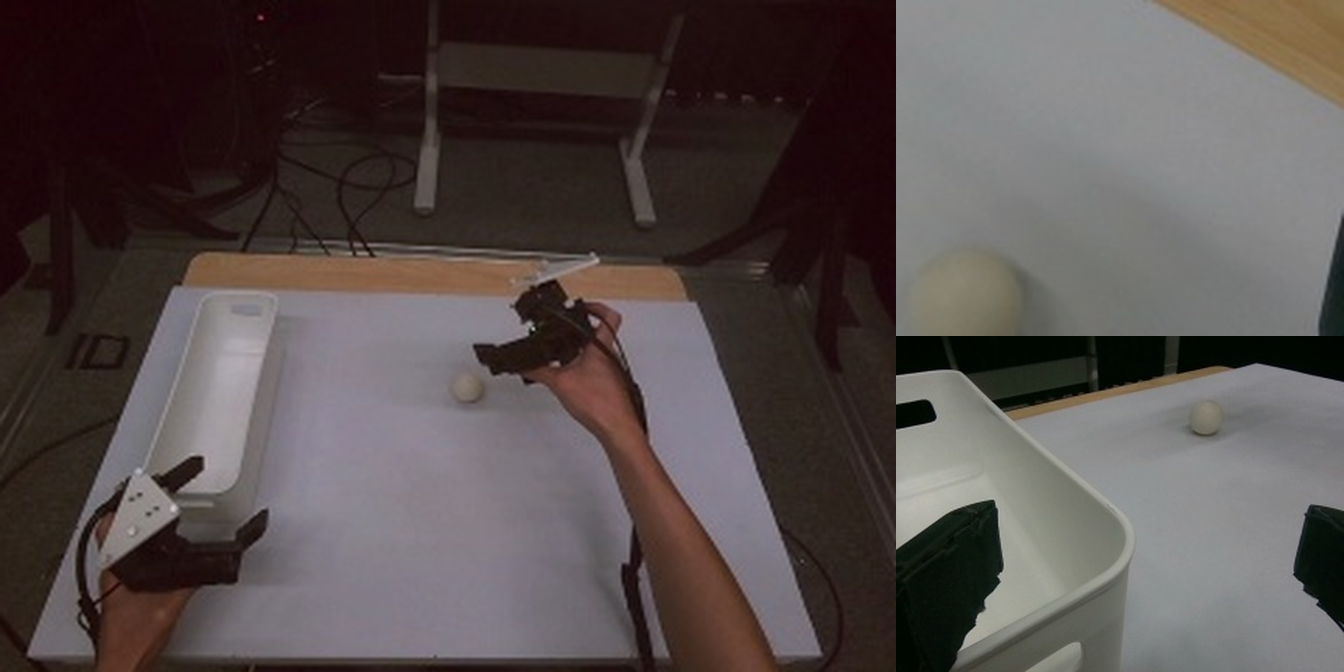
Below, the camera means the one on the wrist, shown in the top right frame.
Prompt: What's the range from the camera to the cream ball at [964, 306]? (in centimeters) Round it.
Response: Roughly 19 cm from the viewpoint.

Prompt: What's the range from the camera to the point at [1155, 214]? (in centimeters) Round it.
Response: Roughly 26 cm from the viewpoint.

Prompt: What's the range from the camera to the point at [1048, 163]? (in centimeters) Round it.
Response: Roughly 27 cm from the viewpoint.

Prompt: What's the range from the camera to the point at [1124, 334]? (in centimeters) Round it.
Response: Roughly 23 cm from the viewpoint.

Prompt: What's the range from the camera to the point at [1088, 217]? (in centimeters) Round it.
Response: Roughly 26 cm from the viewpoint.

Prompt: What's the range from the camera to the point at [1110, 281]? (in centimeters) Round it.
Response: Roughly 24 cm from the viewpoint.

